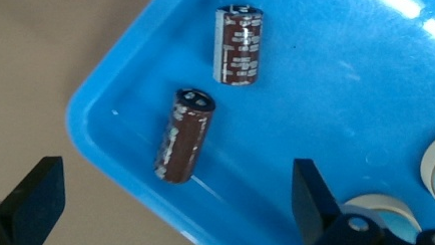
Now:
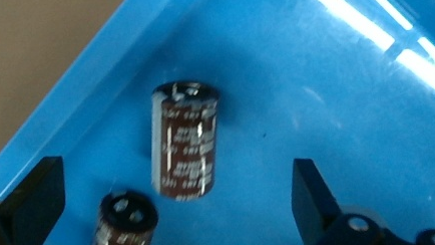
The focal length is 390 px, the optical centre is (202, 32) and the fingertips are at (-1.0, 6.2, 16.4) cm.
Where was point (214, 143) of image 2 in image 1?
[259, 47]
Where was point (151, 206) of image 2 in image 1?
[210, 98]
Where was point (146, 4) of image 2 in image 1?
out of view
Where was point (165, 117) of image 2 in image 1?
[226, 25]
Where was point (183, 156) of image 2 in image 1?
[238, 52]
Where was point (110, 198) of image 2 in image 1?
[181, 91]
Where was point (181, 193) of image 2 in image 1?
[236, 80]
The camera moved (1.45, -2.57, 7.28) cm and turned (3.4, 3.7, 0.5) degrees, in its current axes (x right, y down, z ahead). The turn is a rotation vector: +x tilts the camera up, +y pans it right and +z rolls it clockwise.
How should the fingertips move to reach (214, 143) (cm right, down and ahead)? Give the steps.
Same point in image 1: (259, 47)
Lens distortion: small
With the camera's turn undone = (259, 47) rotated by (-3.4, -3.7, -0.5) degrees = (234, 70)
Disparity in y = 70 - 143 = -73 px
Pixels from centre = 70 - 32 = 38 px
Depth = (focal length · move down - pixels from centre · move ahead) / disparity = (390 · (-2.57) - 38 · 7.28) / (-73) = (-1002.3 - 276.64) / (-73) = -1278.94 / (-73) = 17.5 cm
Right of the camera = (x - centre x) · depth / focal length = (214 - 202) · 17.5 / 390 = 0.5 cm
Down from the camera = (y - centre y) · depth / focal length = (143 - 32) · 17.5 / 390 = 5.0 cm
From the fingertips = (right, down, depth) - fingertips = (0.5, 5.0, 17.5) - (-1.0, 6.2, 16.4) = (1.5, -1.2, 1.1) cm
Would the fingertips close on that exact spot? maybe
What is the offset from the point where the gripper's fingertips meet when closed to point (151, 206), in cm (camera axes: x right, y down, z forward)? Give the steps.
Same point in image 1: (210, 98)
Lens distortion: small
With the camera's turn undone = (210, 98) rotated by (-3.4, -3.7, -0.5) degrees = (185, 122)
Disparity in y = 122 - 206 = -84 px
Pixels from centre = 122 - 32 = 90 px
Depth = (focal length · move down - pixels from centre · move ahead) / disparity = (390 · (-2.57) - 90 · 7.28) / (-84) = (-1002.3 - 655.2) / (-84) = -1657.5 / (-84) = 19.7 cm
Right of the camera = (x - centre x) · depth / focal length = (151 - 202) · 19.7 / 390 = -2.6 cm
Down from the camera = (y - centre y) · depth / focal length = (206 - 32) · 19.7 / 390 = 8.8 cm
From the fingertips = (right, down, depth) - fingertips = (-2.6, 8.8, 19.7) - (-1.0, 6.2, 16.4) = (-1.6, 2.6, 3.3) cm
Would the fingertips close on that exact spot? no
